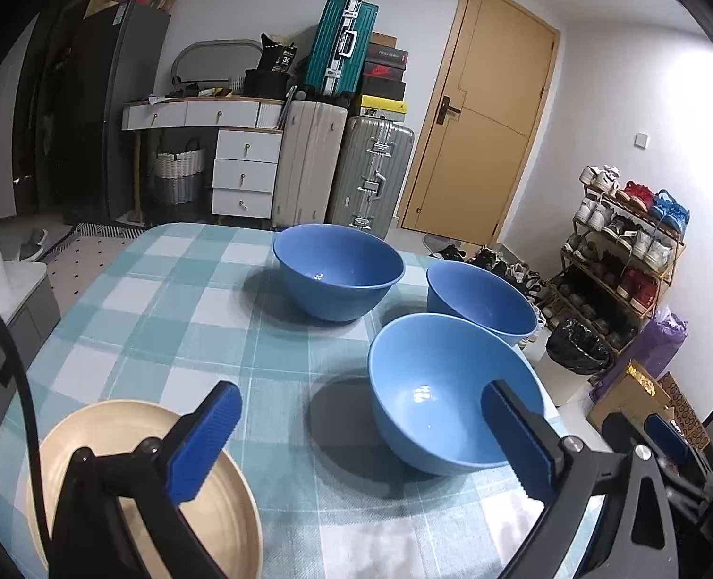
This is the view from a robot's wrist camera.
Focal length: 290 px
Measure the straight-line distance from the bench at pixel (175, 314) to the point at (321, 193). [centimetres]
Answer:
125.6 centimeters
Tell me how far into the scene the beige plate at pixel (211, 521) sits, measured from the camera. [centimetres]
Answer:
It's roughly 13.4 centimeters from the lens.
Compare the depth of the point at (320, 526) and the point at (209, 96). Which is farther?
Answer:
It's the point at (209, 96).
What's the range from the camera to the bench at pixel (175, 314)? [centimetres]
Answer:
31.3 centimeters from the camera.
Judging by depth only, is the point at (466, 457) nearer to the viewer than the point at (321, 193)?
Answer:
Yes.
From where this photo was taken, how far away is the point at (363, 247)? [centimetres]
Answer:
That's 42.8 centimeters.
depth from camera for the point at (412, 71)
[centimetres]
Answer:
The depth is 149.1 centimeters.
